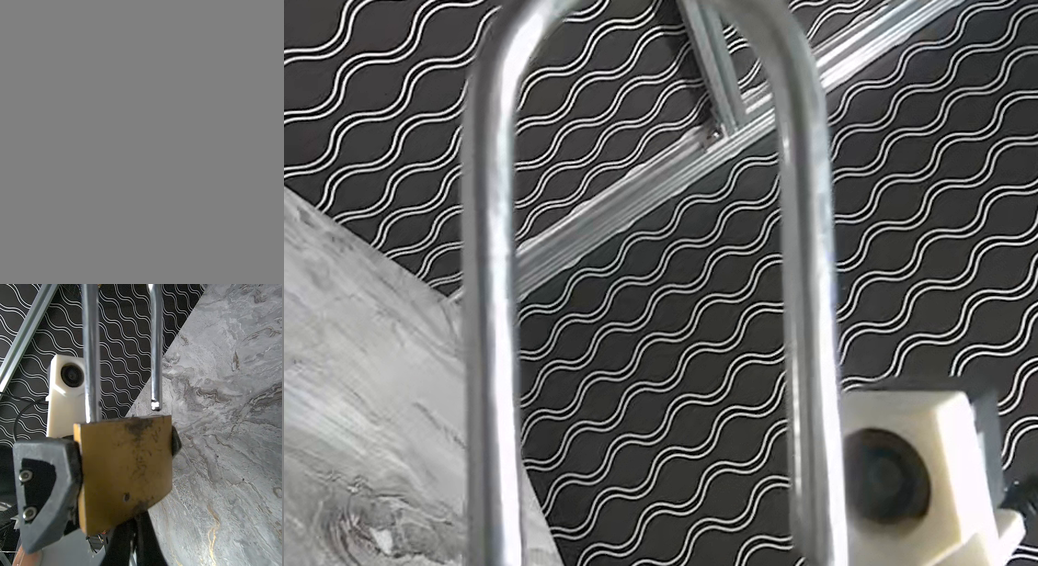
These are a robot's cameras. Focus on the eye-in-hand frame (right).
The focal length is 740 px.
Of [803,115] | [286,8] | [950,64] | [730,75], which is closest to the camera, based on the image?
[803,115]

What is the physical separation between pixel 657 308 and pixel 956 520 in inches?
28.69

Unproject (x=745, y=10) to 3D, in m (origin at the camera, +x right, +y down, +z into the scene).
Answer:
(0.010, -0.030, 0.088)

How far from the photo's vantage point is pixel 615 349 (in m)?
0.86

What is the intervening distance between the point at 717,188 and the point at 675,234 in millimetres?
73

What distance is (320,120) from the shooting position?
64.8 cm

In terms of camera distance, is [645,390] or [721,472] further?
[645,390]

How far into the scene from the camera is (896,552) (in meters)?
0.15

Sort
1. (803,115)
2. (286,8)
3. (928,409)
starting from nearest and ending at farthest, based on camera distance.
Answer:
(803,115) → (928,409) → (286,8)

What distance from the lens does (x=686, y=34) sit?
0.78 metres

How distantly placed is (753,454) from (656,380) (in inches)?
5.48

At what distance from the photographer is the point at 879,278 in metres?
0.79

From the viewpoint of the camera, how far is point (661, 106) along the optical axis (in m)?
0.84

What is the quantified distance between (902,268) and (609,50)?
1.226 ft

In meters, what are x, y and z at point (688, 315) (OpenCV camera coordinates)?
(0.031, 0.036, 0.853)

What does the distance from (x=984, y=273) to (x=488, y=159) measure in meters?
0.76

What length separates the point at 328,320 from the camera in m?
0.57

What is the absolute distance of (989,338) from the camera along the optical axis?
2.395 ft

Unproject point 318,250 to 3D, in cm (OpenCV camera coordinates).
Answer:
(-28.5, -2.4, 61.8)

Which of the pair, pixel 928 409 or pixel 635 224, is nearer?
pixel 928 409

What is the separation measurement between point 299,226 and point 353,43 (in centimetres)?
14.7

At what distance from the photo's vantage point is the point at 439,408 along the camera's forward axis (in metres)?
0.67

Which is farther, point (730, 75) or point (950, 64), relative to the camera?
point (950, 64)
